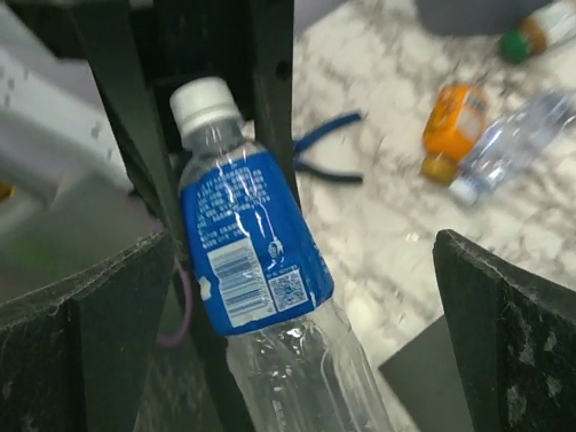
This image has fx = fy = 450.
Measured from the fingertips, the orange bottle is 41.2cm away.
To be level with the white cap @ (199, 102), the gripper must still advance 8.0cm.
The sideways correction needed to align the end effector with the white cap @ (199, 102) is 4.9cm left.
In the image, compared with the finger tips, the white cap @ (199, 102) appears higher.
